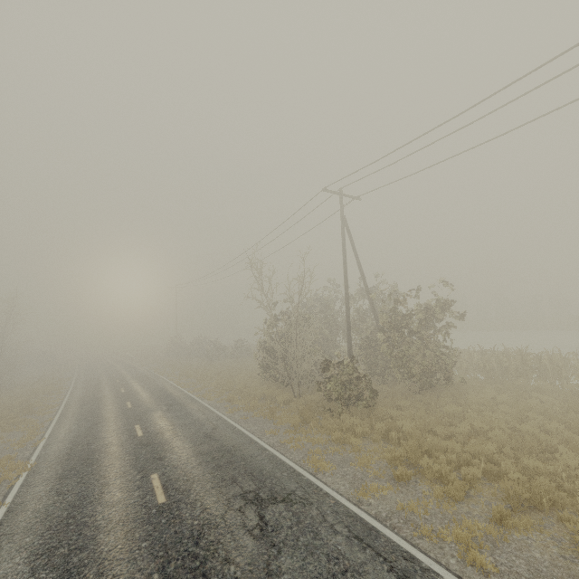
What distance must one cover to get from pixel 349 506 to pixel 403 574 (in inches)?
77.6

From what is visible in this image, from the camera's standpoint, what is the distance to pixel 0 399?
22828 millimetres

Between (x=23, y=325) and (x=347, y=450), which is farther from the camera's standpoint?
(x=23, y=325)

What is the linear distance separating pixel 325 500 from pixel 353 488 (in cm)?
109

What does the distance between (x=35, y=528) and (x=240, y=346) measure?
94.9ft

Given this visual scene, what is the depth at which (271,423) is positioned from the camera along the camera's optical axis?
42.7 ft

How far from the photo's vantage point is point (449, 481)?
739 centimetres

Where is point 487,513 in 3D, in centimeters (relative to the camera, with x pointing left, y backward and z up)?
(-431, -632, -489)

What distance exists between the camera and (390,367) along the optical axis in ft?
50.1

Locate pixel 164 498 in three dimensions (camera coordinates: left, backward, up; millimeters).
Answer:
(3263, -7539, -5430)

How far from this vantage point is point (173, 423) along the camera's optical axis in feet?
44.2

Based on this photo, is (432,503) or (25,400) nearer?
(432,503)

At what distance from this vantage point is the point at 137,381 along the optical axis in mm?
26328

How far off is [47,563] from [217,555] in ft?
11.5

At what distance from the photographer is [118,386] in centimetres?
2439

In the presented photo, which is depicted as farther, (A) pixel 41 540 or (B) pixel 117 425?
(B) pixel 117 425

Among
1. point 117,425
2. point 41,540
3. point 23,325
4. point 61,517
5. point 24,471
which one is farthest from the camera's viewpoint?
point 23,325

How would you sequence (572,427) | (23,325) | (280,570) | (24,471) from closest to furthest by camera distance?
(280,570) → (572,427) → (24,471) → (23,325)

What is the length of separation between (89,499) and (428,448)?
32.1 ft

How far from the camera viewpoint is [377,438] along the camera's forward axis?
33.6 feet
